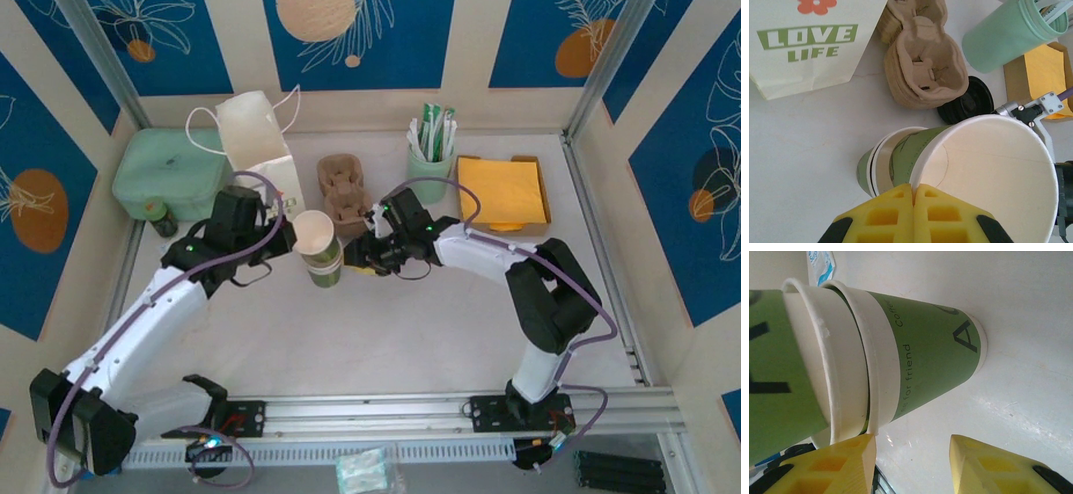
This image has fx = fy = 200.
[INFO] the standing takeout coffee near (937, 357) side relative to gripper (left/right): right
[INFO] forward gap from the jaw tips along the approach axis to the standing takeout coffee near (937, 357) (centimetres): 3.3
